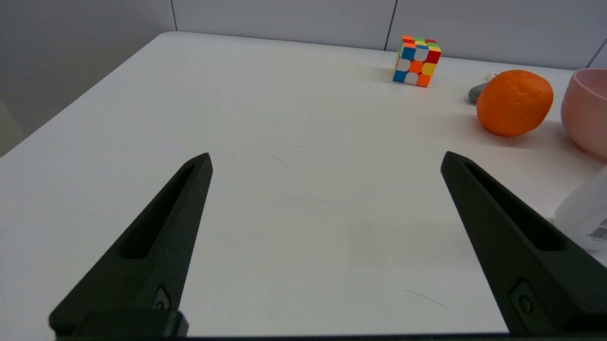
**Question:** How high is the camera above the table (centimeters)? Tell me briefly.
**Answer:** It's 19.6 centimetres up.

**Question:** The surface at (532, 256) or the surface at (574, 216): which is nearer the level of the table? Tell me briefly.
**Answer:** It's the surface at (574, 216).

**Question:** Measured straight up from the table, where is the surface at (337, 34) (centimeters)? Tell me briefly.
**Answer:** Its height is 2.1 centimetres.

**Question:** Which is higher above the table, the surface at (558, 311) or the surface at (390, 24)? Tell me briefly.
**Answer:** The surface at (558, 311) is higher.

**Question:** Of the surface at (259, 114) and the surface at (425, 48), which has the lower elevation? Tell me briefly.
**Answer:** It's the surface at (259, 114).

